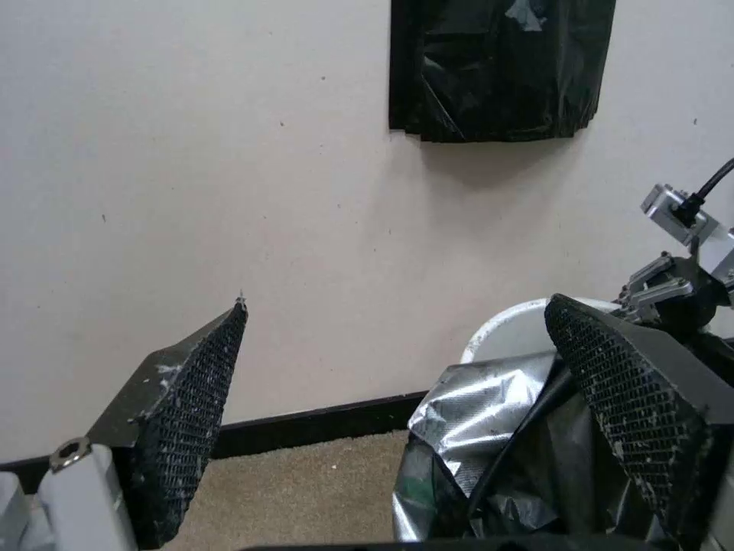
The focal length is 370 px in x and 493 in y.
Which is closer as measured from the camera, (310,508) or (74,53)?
(74,53)

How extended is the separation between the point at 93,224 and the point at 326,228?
330 mm

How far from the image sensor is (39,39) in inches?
17.60

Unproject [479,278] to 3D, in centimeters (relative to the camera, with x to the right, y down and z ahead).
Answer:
(19.0, 0.0, 63.1)

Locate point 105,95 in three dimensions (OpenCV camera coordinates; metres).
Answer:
(-0.337, -0.178, 0.476)

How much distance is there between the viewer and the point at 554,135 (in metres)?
0.530

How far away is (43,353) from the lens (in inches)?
22.52

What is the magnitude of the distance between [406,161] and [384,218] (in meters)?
0.072

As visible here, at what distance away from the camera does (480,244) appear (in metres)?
0.612

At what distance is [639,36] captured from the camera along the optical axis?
527 mm

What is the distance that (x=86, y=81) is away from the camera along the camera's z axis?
0.468 metres

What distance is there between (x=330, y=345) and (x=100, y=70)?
43.0 cm

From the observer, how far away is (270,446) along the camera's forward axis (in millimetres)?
676

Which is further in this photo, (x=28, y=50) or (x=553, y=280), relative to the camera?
(x=553, y=280)

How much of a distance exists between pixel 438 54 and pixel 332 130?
16.2 centimetres

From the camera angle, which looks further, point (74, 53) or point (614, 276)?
point (614, 276)

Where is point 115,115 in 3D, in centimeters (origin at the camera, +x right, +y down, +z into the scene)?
(-32.9, -16.1, 48.5)

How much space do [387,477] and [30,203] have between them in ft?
1.978

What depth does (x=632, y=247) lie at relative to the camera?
0.637 metres

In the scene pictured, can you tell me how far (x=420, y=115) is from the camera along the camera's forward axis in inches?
20.71

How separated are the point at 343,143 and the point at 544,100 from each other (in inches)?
10.86
